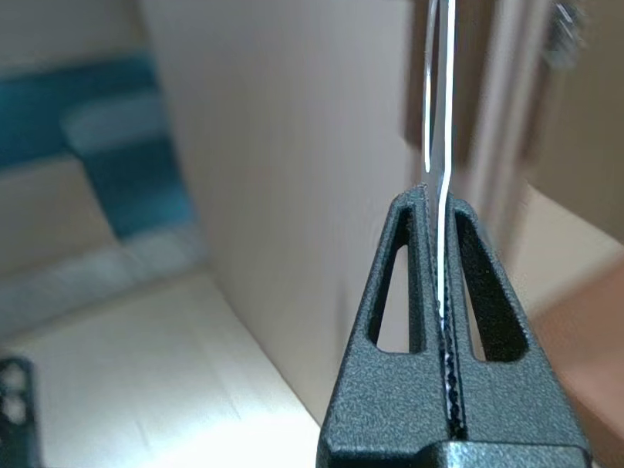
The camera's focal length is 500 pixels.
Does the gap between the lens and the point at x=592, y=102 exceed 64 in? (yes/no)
No.
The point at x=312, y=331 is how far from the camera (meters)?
Around 0.94 m.
